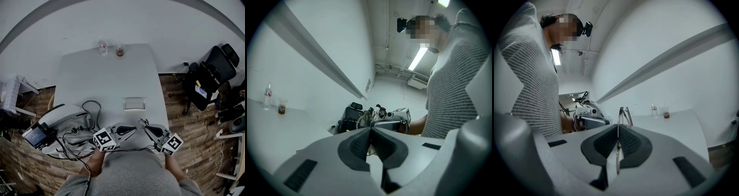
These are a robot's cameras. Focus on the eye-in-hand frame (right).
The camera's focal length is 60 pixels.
(1) Depth check: is the point at [581, 97] in front of the point at [634, 123] from the camera's point of view? Return a boolean.
Solution: True
(2) what is the distance from camera to the point at [568, 105] minus the distance to the point at [647, 55]
(Unit: inches) A rough figure will do. Digits only.
Solution: 124
(3) Which one is deeper in the image, the point at [645, 96] or the point at [584, 108]?
Solution: point at [645, 96]
